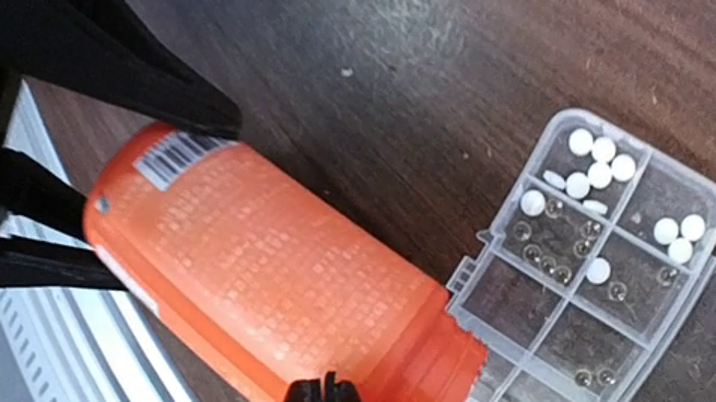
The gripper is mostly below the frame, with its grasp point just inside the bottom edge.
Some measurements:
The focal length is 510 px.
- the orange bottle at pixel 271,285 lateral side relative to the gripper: Left
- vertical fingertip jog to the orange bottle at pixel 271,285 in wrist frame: 1.3 cm up
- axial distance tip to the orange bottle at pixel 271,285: 2.1 cm
